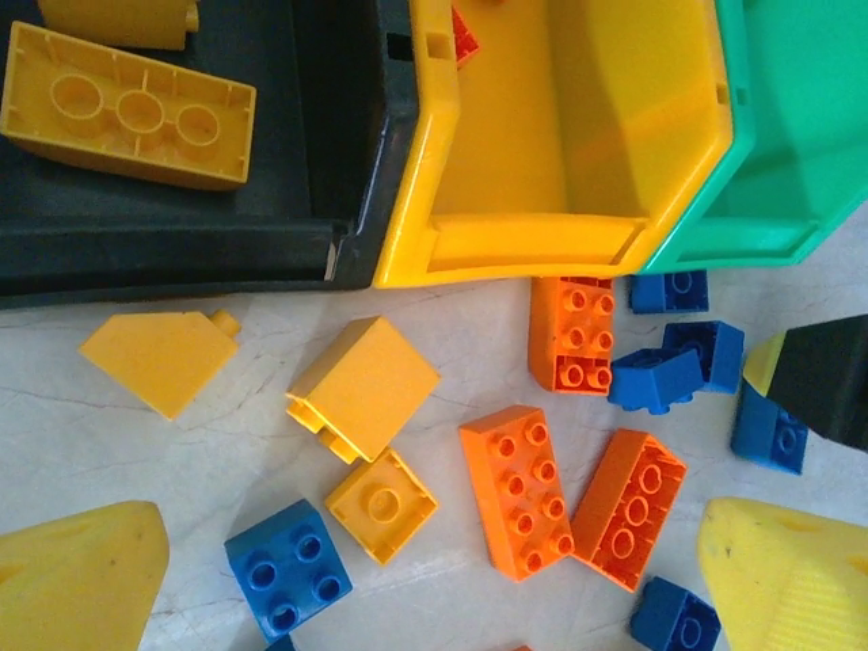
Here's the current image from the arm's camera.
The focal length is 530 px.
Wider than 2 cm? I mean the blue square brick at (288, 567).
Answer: Yes.
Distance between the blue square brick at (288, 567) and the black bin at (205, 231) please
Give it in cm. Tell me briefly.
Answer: Around 11 cm.
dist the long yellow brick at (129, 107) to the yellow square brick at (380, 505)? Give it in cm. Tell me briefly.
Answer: Roughly 16 cm.
